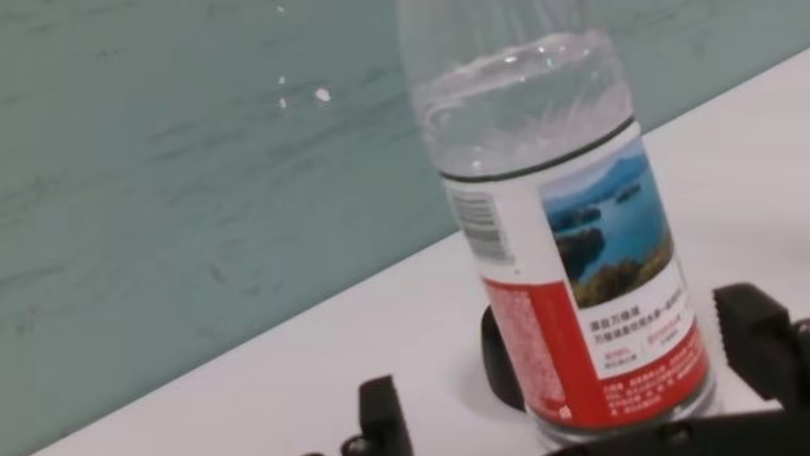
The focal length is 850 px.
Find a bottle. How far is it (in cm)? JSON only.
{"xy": [517, 87], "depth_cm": 23.8}
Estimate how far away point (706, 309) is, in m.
0.38
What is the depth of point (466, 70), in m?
0.24
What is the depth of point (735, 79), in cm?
66.6
